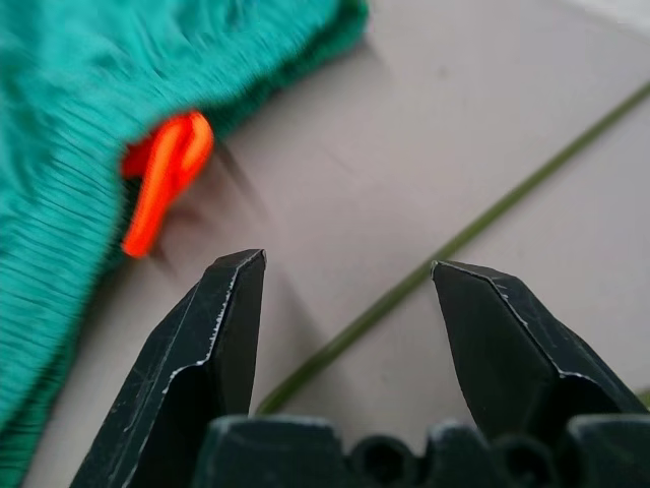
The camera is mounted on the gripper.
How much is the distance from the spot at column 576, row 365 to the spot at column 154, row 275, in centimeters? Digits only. 11.3
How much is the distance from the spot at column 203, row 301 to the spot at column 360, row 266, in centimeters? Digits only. 7.5
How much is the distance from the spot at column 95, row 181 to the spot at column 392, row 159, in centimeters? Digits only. 10.4
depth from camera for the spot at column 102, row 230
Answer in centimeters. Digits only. 11.5
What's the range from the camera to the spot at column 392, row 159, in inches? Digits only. 6.3
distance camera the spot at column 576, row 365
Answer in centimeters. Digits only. 6.0
